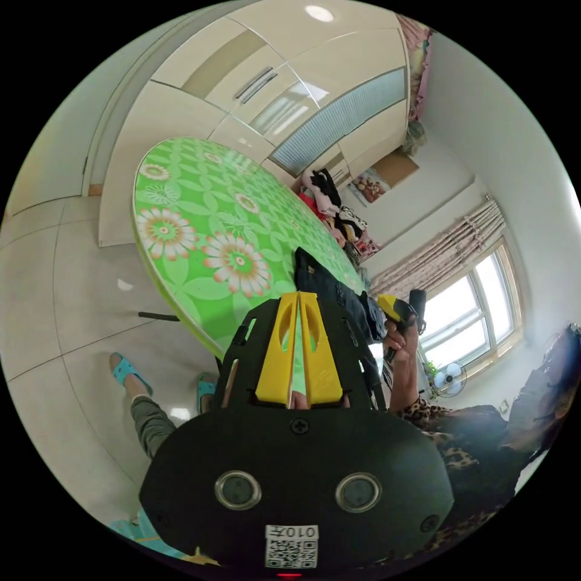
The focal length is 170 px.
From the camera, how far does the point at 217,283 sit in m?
0.193

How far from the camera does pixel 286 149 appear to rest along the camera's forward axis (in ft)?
2.956

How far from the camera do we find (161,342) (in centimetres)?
78.0

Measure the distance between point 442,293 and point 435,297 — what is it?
0.133 m

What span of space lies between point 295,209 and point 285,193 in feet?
0.519

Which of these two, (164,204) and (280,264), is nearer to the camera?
(164,204)

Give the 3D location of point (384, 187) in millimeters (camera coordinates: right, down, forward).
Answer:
(1246, -1482, 1843)

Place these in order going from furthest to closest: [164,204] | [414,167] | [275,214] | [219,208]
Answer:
[414,167]
[275,214]
[219,208]
[164,204]

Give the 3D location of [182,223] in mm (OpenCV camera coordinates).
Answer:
(-149, -100, 190)

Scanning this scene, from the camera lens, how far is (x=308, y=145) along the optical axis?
3.119ft

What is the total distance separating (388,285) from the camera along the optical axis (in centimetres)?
191.2

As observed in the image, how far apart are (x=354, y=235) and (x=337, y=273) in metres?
1.532

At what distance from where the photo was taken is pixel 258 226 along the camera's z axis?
342mm

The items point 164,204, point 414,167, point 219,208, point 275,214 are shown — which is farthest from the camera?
point 414,167

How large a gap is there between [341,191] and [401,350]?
2455 mm

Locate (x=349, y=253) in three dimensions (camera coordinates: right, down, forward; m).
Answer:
(0.640, -0.489, 1.816)

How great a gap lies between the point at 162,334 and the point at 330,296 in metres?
0.935

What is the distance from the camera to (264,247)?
1.047 feet

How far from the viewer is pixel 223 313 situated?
18.0 cm

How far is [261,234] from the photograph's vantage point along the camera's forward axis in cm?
33.5

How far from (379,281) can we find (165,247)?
2.231 metres

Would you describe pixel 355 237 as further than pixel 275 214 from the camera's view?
Yes

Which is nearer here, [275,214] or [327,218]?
[275,214]
